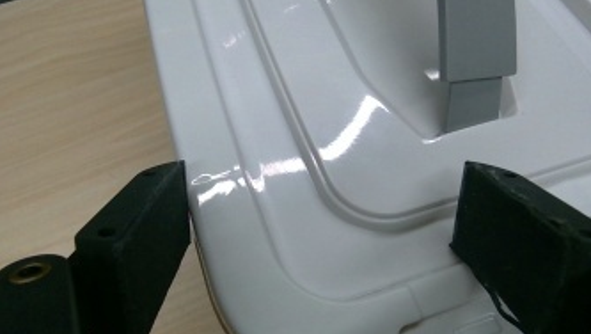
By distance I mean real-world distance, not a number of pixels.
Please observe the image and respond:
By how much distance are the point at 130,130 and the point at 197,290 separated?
0.404 feet

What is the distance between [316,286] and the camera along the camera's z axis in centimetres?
9.9

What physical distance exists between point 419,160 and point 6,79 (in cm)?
31.2

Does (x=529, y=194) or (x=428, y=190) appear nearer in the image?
(x=529, y=194)

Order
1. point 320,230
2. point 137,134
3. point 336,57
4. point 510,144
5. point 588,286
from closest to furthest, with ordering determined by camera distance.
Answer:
point 588,286
point 320,230
point 510,144
point 336,57
point 137,134

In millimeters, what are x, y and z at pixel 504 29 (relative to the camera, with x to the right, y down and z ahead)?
(70, -46, 130)

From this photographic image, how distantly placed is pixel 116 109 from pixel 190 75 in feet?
0.50

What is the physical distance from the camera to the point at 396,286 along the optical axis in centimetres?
9.6

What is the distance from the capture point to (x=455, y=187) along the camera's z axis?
0.402ft

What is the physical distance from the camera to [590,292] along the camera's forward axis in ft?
0.23

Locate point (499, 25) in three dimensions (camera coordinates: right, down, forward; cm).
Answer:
(6.8, -4.7, 13.0)

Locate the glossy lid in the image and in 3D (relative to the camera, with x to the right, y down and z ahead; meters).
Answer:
(313, 132), at (0.006, -0.012, 0.139)

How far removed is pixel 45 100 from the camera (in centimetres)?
27.9

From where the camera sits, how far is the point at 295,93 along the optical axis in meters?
0.15

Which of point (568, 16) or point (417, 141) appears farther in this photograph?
point (568, 16)

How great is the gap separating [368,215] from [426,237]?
18 mm

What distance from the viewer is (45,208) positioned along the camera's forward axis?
24.1cm

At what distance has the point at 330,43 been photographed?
0.17m
